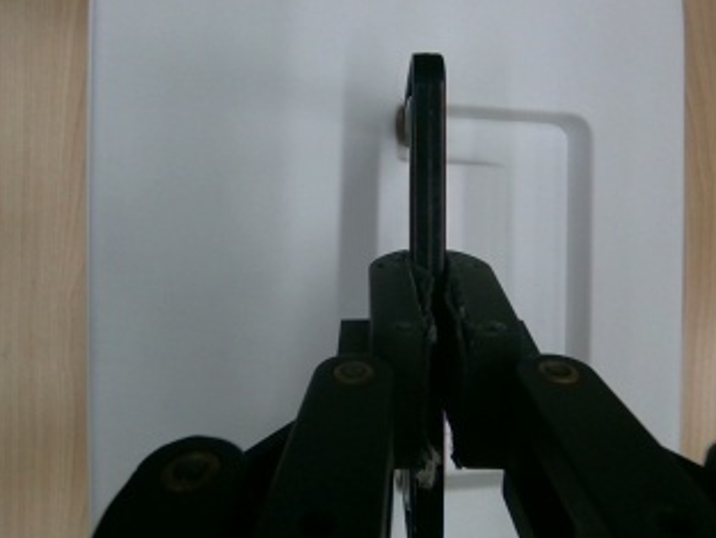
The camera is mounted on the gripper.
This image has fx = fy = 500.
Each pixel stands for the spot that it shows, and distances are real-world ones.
d(the spot at x=463, y=330, the spot at x=422, y=193):
3.4 centimetres.
nearer to lens (the spot at x=422, y=193 / the spot at x=515, y=410):
The spot at x=515, y=410.
the spot at x=330, y=433 camera range:
6.1 centimetres.
